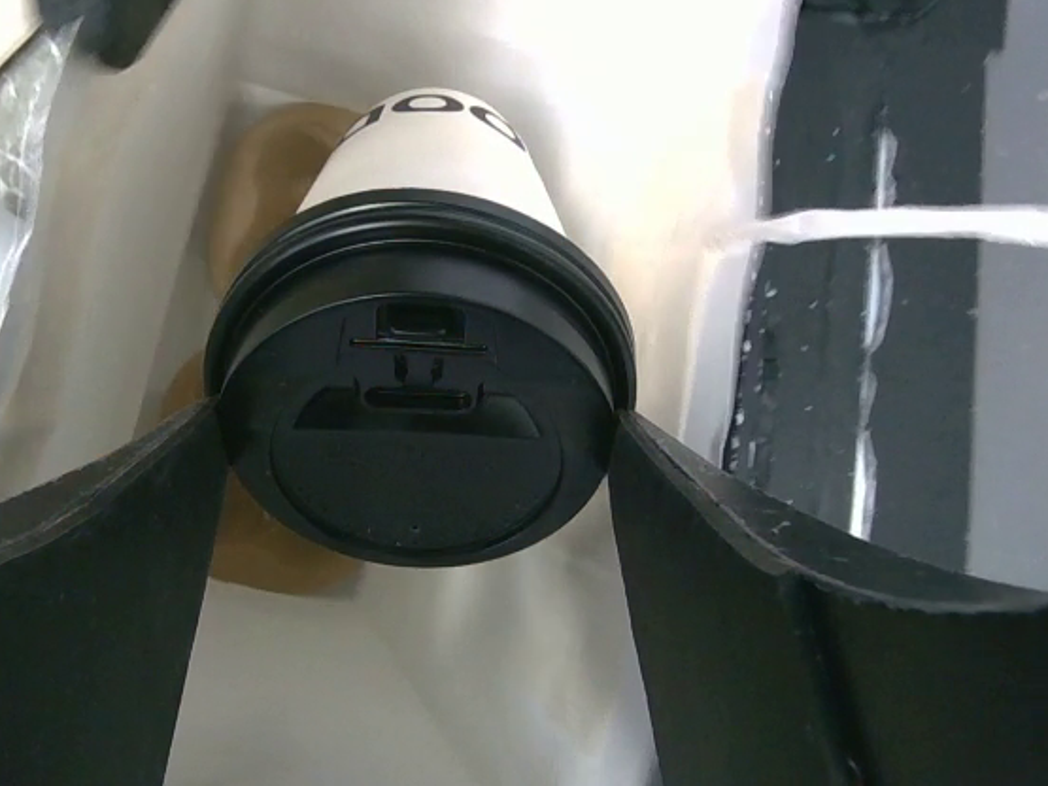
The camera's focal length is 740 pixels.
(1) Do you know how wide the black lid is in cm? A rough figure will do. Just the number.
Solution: 8
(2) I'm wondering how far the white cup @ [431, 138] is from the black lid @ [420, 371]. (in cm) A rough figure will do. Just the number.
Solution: 7
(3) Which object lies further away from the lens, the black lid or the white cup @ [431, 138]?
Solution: white cup
